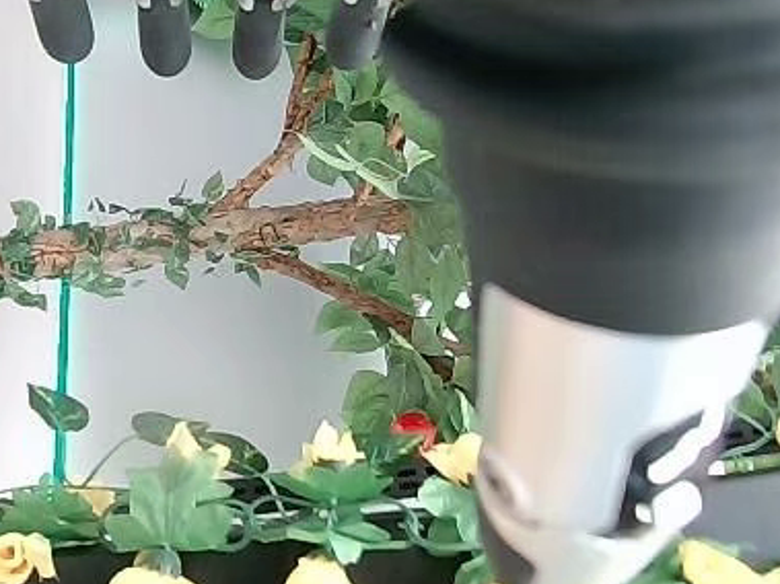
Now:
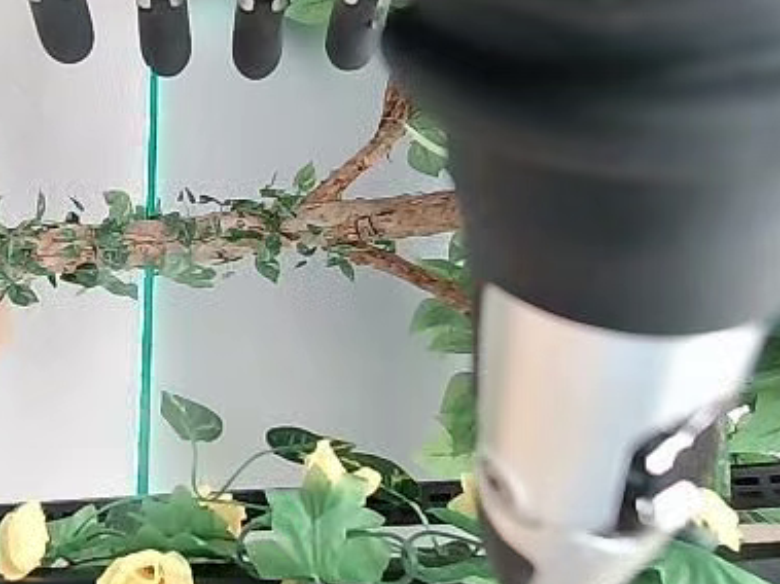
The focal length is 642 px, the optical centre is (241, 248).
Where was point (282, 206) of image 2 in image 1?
[191, 215]
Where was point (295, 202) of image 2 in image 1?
[203, 210]
